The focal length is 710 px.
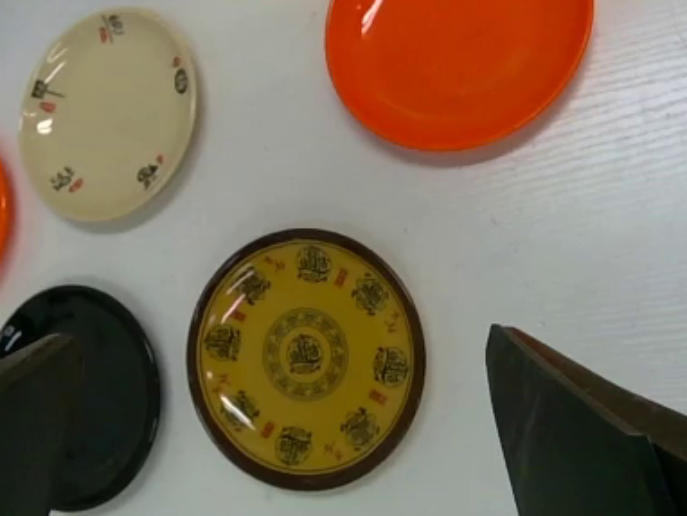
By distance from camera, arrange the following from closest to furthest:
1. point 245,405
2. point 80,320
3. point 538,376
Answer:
point 538,376 < point 245,405 < point 80,320

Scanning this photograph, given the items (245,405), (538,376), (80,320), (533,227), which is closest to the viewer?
(538,376)

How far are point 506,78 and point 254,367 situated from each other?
0.223 m

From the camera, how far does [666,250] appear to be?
36.7cm

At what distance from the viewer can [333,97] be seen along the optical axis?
1.443 ft

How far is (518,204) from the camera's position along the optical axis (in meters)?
0.394

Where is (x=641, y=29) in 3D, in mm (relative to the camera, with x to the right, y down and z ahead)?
(158, -121, 383)

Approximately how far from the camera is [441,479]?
392mm

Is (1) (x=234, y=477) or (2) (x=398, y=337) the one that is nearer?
(2) (x=398, y=337)

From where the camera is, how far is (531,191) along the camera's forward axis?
1.289ft

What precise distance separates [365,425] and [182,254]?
0.165 m

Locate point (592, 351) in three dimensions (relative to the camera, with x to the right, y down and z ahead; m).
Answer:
(0.128, 0.048, 0.374)

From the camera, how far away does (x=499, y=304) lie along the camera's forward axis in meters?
0.392

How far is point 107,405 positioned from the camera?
464mm

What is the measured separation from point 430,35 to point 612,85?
0.105 metres

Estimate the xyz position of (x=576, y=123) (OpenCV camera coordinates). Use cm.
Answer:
(12.5, -7.3, 38.9)

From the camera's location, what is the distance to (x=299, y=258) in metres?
0.427

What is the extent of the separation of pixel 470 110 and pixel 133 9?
0.247 metres

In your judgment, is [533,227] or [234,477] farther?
[234,477]

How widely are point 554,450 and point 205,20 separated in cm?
43.2

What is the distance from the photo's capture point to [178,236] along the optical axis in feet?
1.533

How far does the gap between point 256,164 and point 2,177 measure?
208 mm

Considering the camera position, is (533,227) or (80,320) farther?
(80,320)
